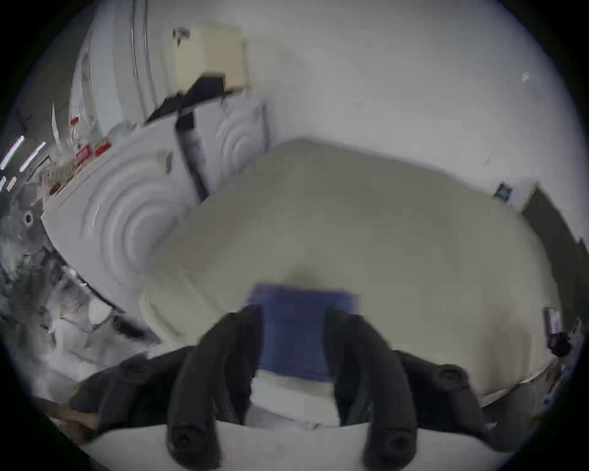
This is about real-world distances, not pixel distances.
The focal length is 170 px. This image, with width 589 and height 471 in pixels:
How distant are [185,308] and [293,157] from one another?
0.785 metres

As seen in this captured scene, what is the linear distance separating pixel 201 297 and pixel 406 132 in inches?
49.46

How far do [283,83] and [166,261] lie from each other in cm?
118.0

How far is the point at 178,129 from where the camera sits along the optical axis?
1.652 ft

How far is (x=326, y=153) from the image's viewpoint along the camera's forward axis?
0.852 meters

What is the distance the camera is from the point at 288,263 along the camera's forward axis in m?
0.407

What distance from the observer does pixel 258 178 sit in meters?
0.680

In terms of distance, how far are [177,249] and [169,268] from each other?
65mm

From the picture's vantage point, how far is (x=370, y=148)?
0.967 m

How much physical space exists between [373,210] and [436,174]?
68.6 cm

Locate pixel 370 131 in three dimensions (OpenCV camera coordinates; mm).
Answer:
(470, -649, 889)

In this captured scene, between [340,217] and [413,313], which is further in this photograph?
[340,217]

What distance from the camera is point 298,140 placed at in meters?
1.021

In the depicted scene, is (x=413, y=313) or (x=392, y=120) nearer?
(x=413, y=313)

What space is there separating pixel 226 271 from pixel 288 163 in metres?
0.576

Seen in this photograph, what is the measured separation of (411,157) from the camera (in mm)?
879

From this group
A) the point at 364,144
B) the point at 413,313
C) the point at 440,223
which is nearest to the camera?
the point at 413,313

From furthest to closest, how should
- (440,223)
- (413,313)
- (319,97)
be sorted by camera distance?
(319,97)
(440,223)
(413,313)

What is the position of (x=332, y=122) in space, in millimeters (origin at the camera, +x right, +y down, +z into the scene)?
(239, -724, 943)

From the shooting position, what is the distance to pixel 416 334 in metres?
0.270

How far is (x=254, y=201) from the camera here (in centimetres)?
57.3

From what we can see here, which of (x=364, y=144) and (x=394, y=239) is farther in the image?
(x=364, y=144)

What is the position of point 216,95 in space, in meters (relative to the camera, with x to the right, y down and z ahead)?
(-0.366, -0.656, 0.581)
